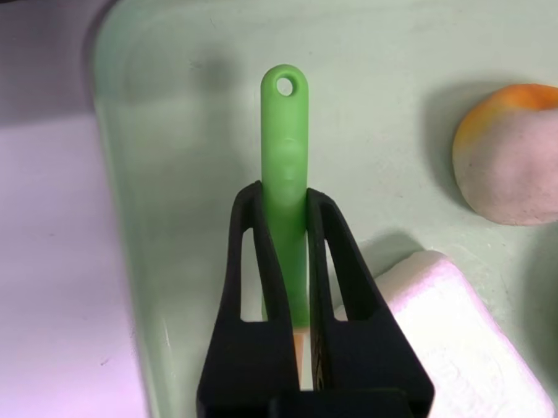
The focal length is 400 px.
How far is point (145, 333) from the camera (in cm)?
17.4
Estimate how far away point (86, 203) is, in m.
0.169
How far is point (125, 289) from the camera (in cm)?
17.3
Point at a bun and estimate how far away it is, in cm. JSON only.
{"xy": [545, 152], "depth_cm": 12.9}
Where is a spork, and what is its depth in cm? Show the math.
Position in the image: (285, 131)
Edges: (263, 196), (305, 196)
Apparent size = 305 - 263 = 42 px
Physical size ≈ 1.5 cm
Depth = focal length · physical size / apparent size = 400 · 1.5 / 42 = 14.3 cm
